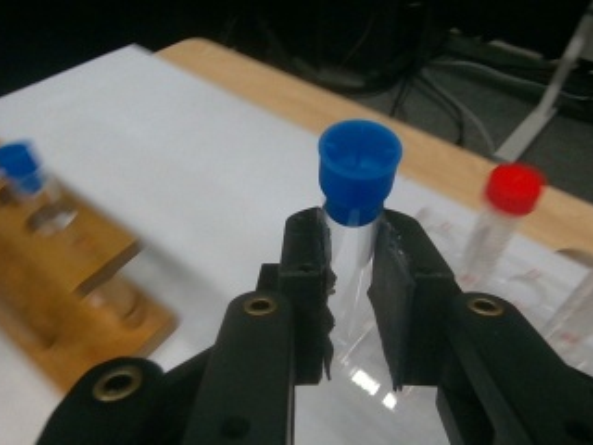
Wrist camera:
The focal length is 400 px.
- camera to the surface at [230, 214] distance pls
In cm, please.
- 32.0 cm
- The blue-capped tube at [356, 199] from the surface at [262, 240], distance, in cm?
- 23.5 cm
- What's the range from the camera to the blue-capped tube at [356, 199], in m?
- 0.071 m
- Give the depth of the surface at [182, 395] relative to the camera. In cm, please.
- 6.2 cm
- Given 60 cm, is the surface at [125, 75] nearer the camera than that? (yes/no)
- yes
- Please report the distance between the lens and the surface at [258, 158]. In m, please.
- 0.366 m
